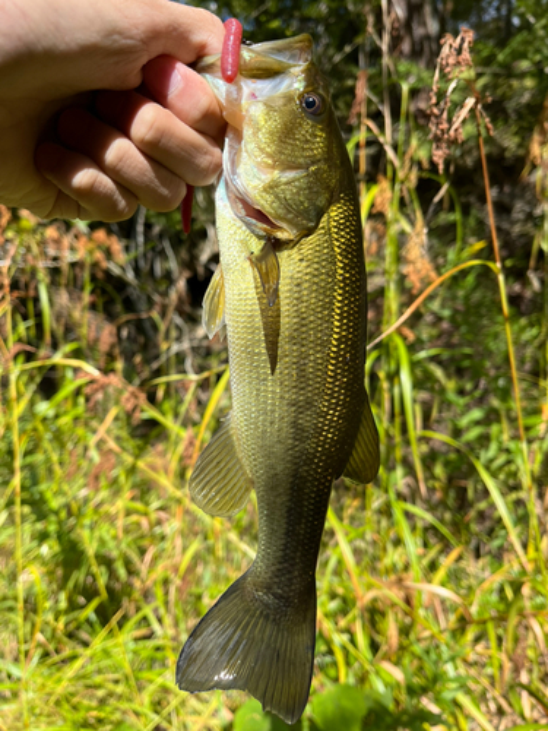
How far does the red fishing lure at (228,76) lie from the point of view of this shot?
around 10.4 in

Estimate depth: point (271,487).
around 11.2 in

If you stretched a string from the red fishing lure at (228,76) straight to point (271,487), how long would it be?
around 7.5 in

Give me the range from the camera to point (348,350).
around 10.7 in

